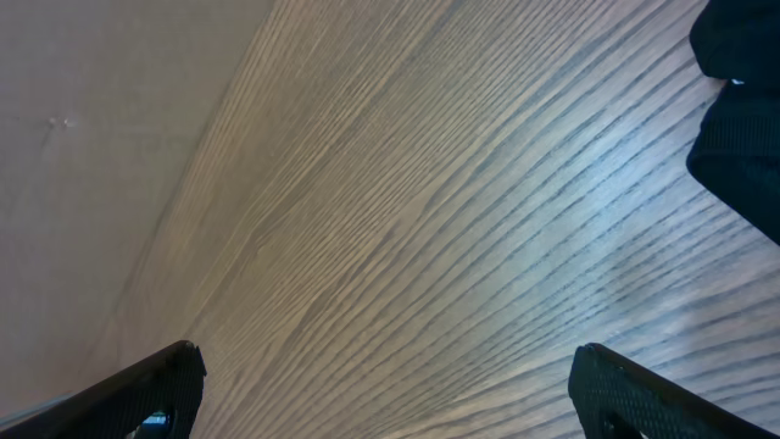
how far r the fingers from the black garment seen at column 735, row 35
[cm]

about 18.8 centimetres

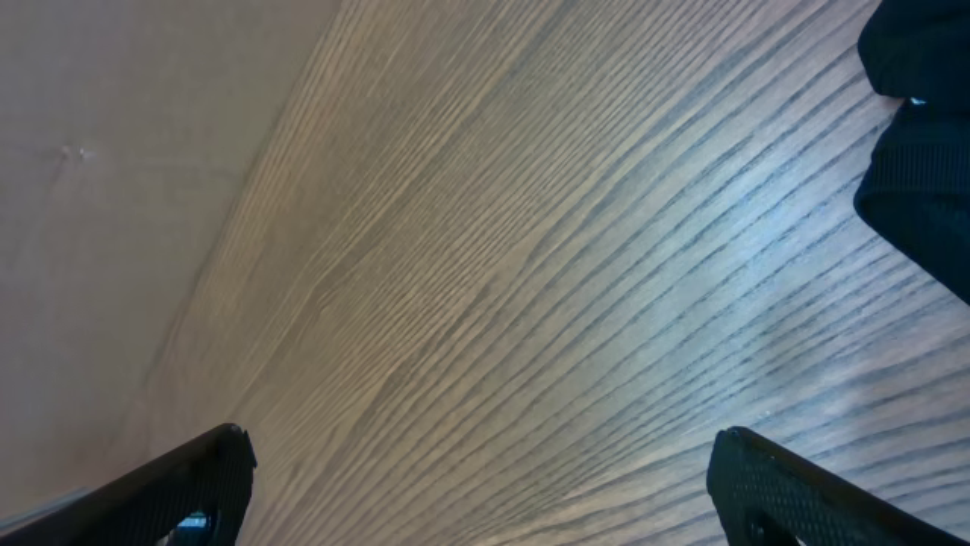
how far r the fingers from the black garment seen at column 914, row 43
[cm]

about 18.8 centimetres

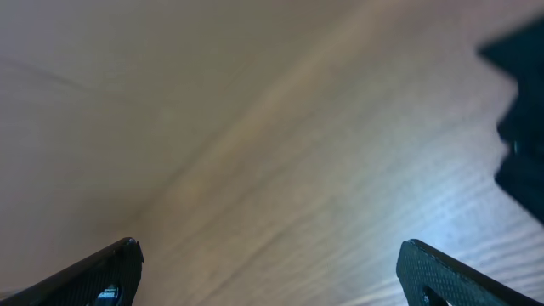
how far r the fingers from the black garment seen at column 514, row 53
[cm]

about 35.8 centimetres

